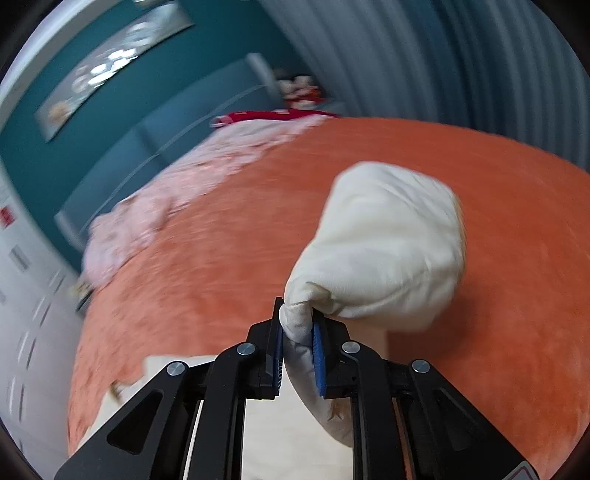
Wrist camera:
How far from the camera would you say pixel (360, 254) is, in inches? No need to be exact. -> 4
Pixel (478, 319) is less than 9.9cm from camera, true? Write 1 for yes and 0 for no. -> 0
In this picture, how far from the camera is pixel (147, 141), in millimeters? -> 1193
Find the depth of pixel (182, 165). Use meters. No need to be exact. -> 1.08
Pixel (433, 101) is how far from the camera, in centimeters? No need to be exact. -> 84
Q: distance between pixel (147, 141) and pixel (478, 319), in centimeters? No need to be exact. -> 178
